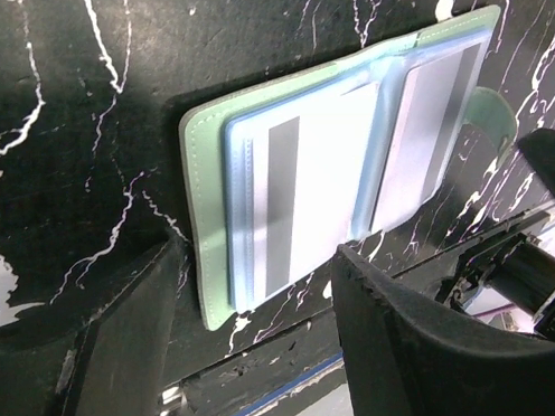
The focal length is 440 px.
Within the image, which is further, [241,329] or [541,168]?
[241,329]

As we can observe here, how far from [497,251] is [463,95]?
0.952 feet

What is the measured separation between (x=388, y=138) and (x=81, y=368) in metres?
0.15

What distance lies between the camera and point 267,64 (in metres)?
0.13

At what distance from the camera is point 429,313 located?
87mm

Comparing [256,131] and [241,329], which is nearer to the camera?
[256,131]

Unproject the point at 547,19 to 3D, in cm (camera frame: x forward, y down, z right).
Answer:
(23.7, -10.2, 14.5)

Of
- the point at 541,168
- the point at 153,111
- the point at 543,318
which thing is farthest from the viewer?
the point at 543,318

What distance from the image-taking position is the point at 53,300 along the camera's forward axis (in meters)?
0.13

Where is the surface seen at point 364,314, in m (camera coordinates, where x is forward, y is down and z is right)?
(0.103, 0.025, 0.020)

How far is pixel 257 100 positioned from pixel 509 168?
11.17 inches

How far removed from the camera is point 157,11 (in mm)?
100

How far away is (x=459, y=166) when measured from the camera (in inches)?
10.77

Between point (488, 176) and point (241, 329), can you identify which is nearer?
point (241, 329)

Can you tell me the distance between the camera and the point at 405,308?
9.0 centimetres

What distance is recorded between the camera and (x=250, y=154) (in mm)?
135

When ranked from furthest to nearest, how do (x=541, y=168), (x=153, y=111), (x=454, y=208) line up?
1. (x=454, y=208)
2. (x=541, y=168)
3. (x=153, y=111)

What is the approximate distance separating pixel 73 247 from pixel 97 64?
0.05m

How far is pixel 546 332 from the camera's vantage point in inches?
16.33

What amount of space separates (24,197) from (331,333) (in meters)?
0.24

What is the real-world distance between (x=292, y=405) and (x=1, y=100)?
11.81 inches

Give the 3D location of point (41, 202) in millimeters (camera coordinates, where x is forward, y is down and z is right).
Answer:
(108, -1, -60)

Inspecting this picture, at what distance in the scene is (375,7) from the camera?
146mm
